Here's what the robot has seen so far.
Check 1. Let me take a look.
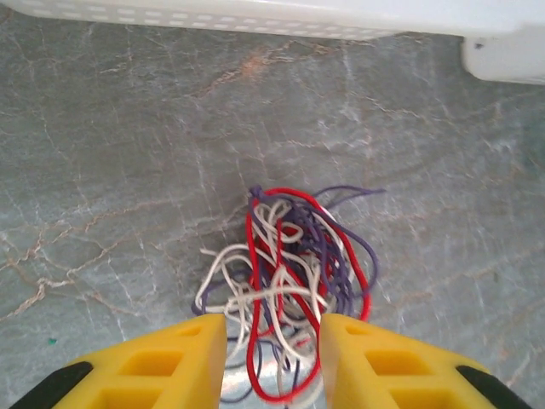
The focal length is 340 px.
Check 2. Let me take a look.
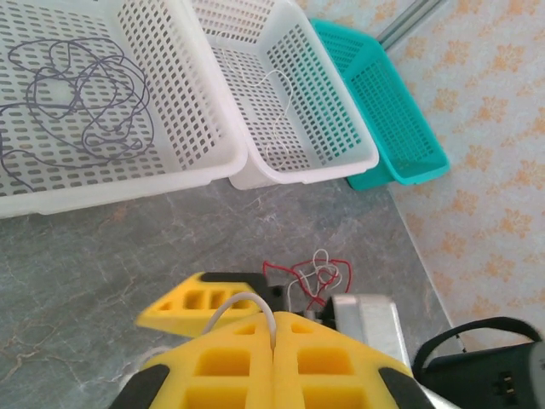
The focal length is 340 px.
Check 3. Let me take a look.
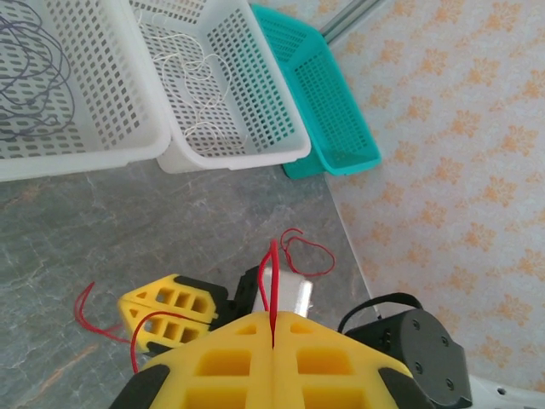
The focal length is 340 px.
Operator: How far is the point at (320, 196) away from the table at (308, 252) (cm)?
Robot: 15.0 cm
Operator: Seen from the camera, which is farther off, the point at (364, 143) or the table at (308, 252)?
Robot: The point at (364, 143)
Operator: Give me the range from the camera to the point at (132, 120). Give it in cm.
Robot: 36.9 cm
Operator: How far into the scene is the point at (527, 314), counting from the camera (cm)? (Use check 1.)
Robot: 27.2 cm
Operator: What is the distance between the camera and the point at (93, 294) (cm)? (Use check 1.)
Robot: 16.0 cm
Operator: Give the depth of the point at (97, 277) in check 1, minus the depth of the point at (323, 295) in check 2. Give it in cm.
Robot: -32.1 cm
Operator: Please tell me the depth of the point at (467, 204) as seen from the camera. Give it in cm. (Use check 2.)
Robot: 68.9 cm
